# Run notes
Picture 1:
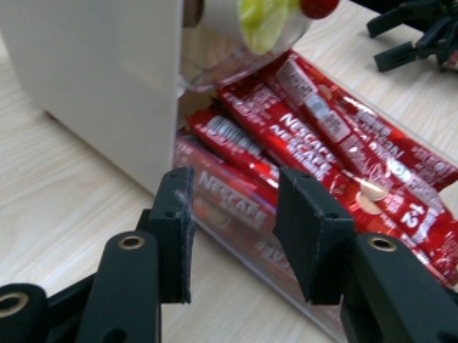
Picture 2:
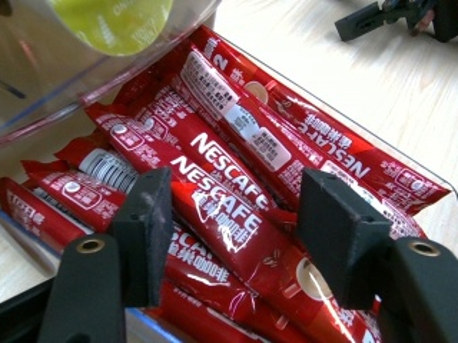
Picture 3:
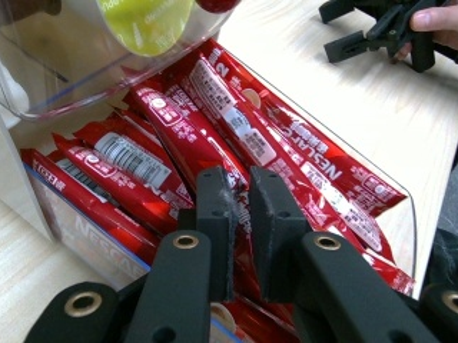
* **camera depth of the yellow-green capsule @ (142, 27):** 10.1 cm
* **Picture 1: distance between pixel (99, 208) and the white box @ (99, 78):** 8.9 cm
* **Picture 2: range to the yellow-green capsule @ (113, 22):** 8.1 cm
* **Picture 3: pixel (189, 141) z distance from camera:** 11.3 cm
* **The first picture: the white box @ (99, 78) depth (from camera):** 15.5 cm
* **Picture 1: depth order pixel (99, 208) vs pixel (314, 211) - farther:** pixel (99, 208)
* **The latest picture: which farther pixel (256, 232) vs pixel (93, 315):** pixel (256, 232)
